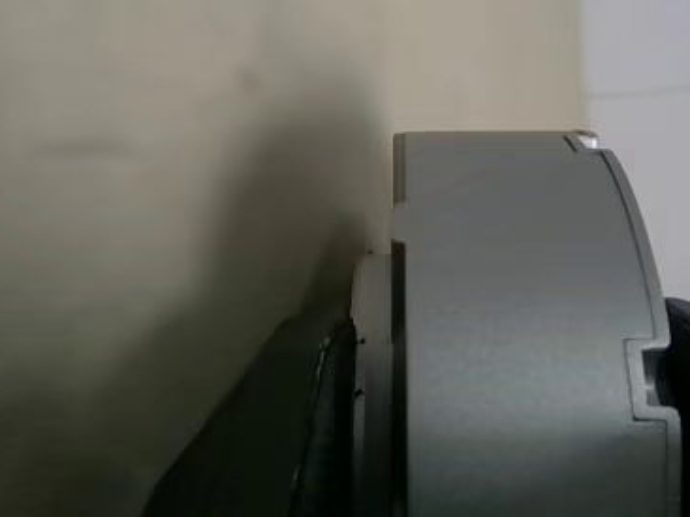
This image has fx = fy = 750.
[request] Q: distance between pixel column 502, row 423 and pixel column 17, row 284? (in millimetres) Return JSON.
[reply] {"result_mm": 50}
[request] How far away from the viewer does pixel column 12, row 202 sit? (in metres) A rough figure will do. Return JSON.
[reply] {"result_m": 0.08}
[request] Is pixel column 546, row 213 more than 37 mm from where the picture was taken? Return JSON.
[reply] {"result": true}
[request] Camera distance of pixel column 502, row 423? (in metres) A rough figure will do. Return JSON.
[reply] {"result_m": 0.07}
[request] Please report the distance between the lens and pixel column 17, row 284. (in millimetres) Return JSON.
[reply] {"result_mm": 78}
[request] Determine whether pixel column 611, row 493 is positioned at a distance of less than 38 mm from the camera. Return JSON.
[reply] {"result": false}
